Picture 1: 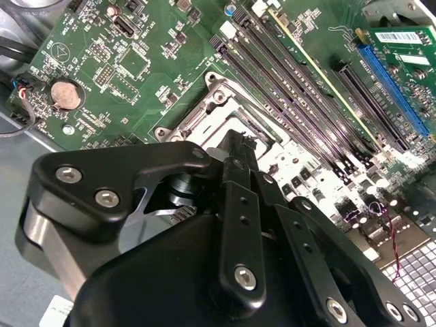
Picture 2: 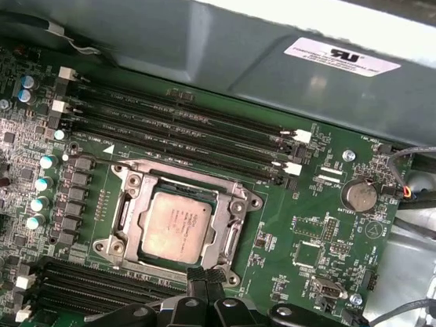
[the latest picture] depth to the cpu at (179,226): 20 cm
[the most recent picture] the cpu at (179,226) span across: 4 cm
